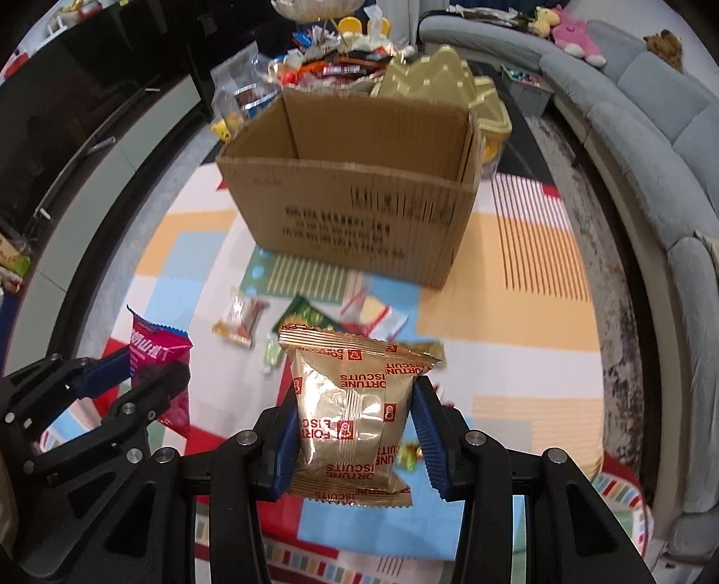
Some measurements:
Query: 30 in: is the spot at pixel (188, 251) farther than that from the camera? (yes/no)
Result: No
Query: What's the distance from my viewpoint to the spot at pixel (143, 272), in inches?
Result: Approximately 14.6 in
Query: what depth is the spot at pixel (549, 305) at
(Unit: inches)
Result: Approximately 11.7 in
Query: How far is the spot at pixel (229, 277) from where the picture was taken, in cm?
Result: Approximately 34.9 cm
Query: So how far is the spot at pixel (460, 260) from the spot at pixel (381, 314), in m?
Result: Approximately 0.123 m
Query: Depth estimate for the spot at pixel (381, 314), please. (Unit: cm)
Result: Approximately 29.8 cm
